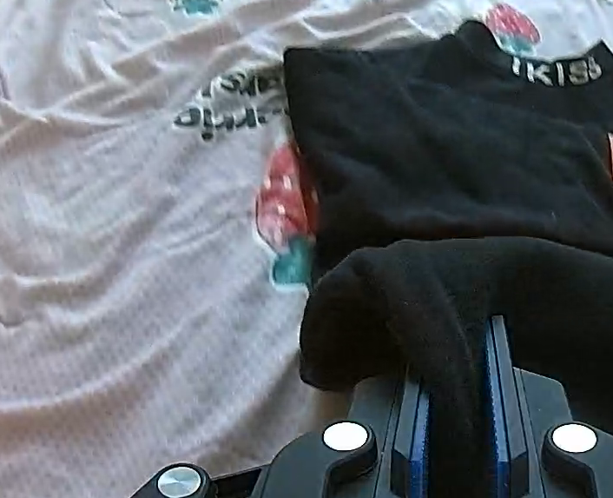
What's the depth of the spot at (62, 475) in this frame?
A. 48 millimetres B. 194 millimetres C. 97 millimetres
B
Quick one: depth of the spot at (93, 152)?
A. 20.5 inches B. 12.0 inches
B
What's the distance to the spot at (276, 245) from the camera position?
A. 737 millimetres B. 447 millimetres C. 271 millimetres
C
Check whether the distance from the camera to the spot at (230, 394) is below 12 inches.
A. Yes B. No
A
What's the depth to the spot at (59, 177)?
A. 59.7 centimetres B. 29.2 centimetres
B
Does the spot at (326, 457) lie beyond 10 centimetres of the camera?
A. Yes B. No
B
